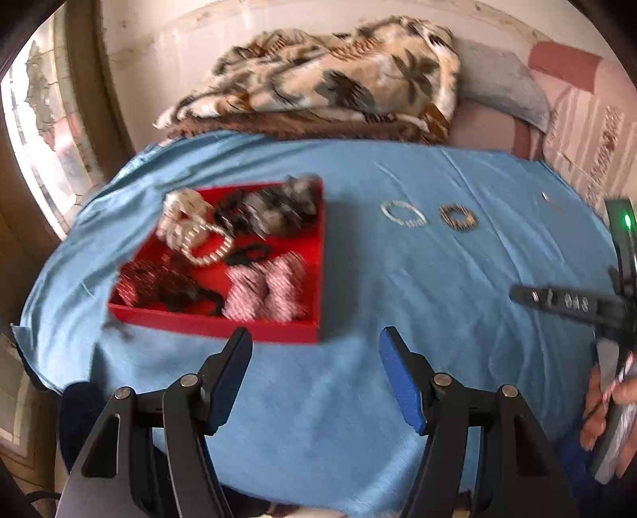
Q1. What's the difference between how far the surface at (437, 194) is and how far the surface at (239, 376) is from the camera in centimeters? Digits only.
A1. 27.0

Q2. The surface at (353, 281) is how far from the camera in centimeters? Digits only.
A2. 25.2

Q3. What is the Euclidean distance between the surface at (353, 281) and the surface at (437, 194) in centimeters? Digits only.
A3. 24.4

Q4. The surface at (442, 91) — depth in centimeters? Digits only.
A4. 42.5

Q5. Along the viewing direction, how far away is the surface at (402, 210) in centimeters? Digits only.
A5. 33.6

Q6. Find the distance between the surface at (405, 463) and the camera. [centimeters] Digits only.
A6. 13.0

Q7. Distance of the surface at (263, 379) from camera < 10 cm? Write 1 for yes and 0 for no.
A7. 0

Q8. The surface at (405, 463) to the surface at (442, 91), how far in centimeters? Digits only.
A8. 69.3

